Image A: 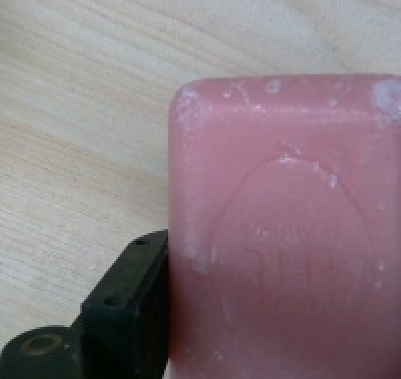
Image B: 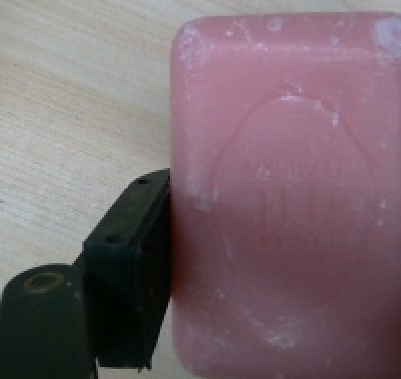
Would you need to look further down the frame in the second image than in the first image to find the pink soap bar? no
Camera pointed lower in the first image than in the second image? no
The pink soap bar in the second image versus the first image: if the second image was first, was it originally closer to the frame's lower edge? no
